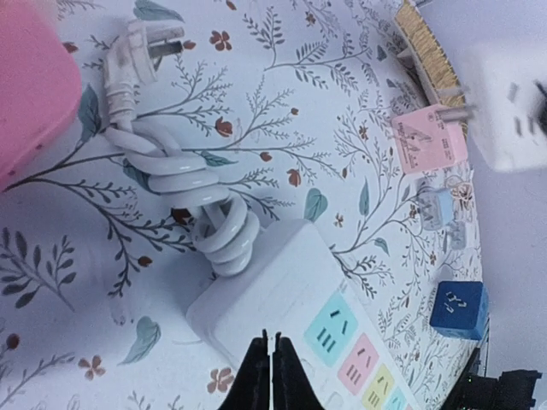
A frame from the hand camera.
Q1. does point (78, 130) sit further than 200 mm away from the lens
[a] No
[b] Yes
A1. a

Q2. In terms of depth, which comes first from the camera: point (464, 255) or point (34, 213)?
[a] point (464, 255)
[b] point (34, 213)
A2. b

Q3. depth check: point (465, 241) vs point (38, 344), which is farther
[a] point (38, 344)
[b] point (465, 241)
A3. b

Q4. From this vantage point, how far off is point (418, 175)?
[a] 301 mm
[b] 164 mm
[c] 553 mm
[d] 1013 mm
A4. a

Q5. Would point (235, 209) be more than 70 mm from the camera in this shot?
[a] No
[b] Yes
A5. b

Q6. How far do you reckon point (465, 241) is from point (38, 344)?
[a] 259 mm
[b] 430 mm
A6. b

